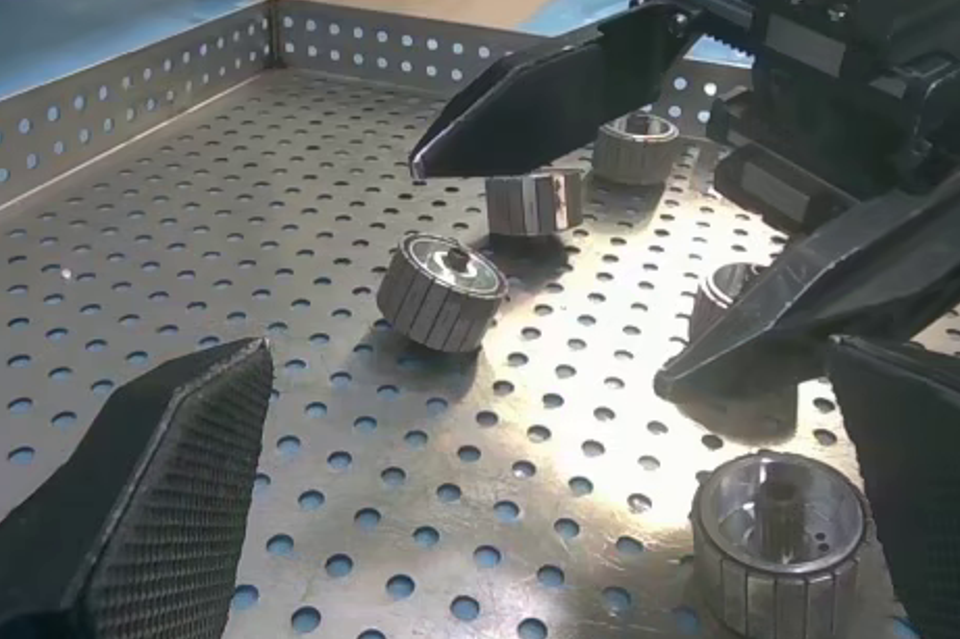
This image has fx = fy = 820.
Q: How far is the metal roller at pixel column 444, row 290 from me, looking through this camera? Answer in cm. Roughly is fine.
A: 24cm
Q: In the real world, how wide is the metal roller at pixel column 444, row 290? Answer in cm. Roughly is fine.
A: 3cm
